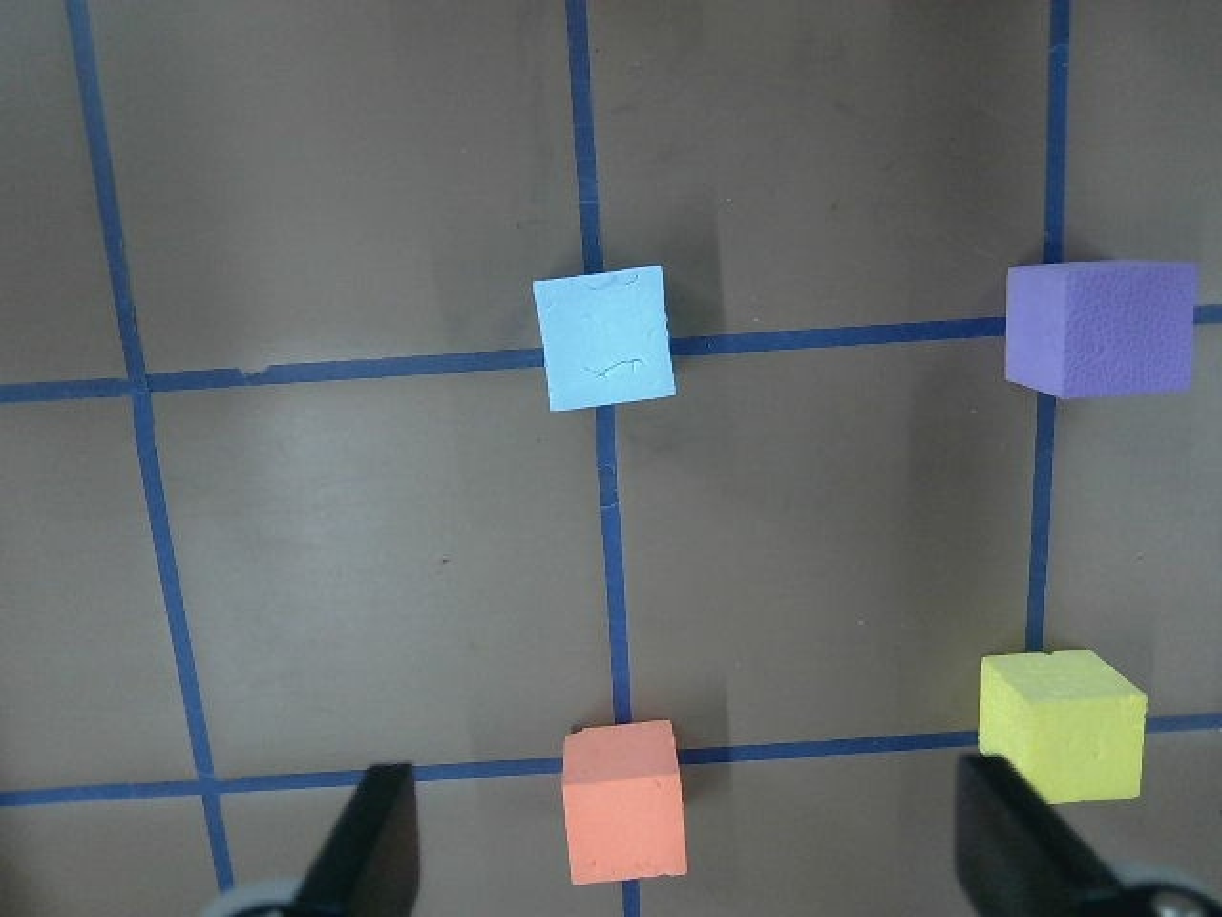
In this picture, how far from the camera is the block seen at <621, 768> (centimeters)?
46.3 centimeters
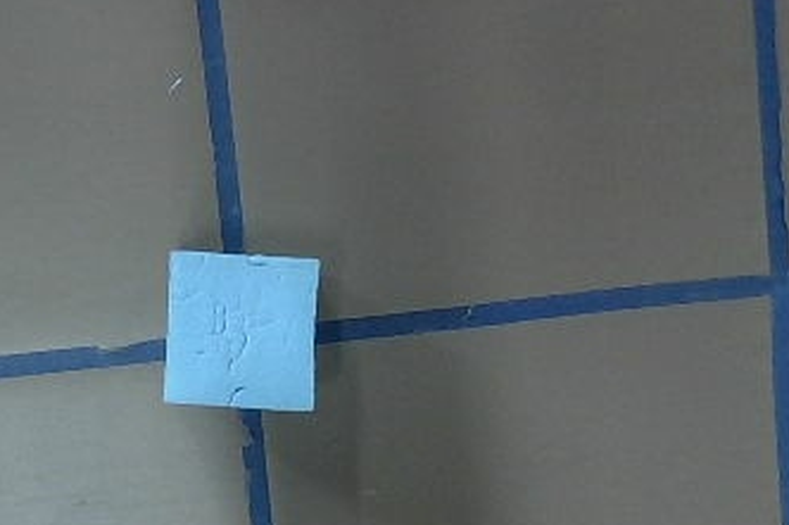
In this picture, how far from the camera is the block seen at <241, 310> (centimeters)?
44.1 centimeters
